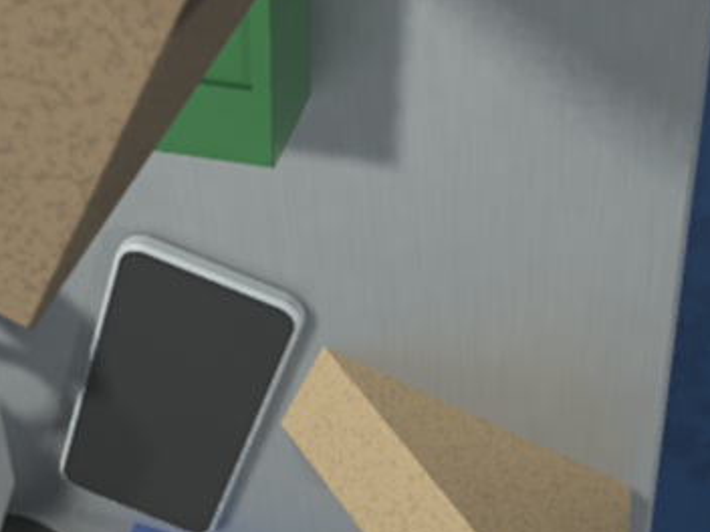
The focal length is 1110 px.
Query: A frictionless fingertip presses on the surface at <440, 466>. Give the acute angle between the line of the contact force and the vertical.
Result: 90°
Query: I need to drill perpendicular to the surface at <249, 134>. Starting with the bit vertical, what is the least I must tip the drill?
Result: 0°
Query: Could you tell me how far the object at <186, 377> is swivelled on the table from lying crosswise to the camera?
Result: 71°
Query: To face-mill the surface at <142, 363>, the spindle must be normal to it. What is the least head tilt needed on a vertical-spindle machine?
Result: 0°
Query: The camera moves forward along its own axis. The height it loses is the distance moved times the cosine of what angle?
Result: 41°
